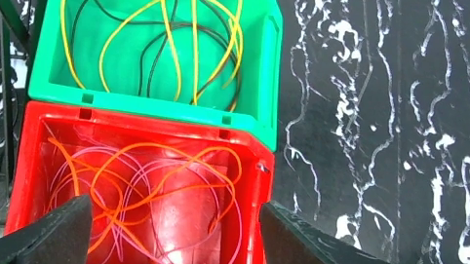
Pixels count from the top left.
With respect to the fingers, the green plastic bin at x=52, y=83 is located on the left.
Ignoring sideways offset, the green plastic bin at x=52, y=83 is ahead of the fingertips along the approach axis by 4.2 inches.
